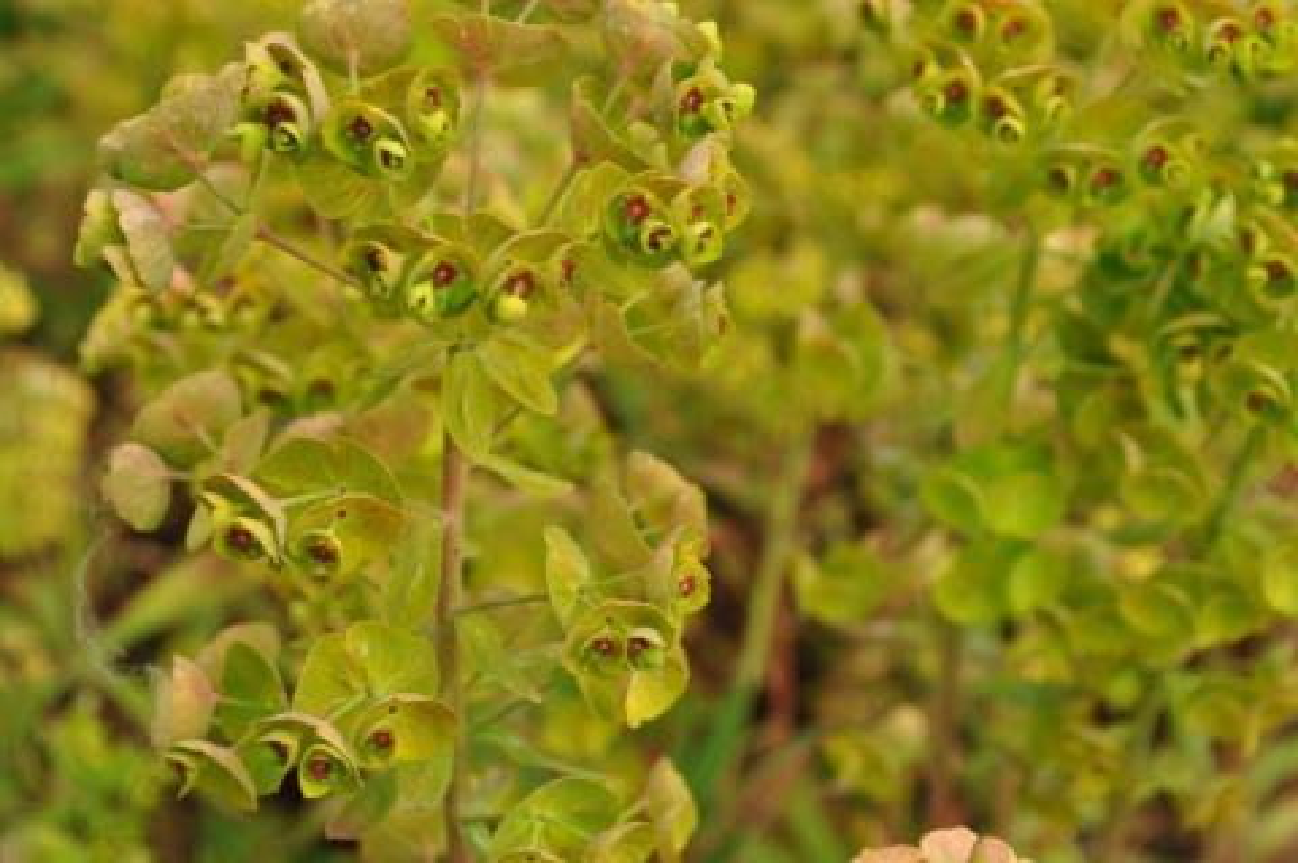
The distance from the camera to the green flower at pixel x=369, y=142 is 30 centimetres.
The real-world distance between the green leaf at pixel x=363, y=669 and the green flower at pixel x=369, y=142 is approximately 5 centimetres.
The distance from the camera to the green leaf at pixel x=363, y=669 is 31 centimetres.
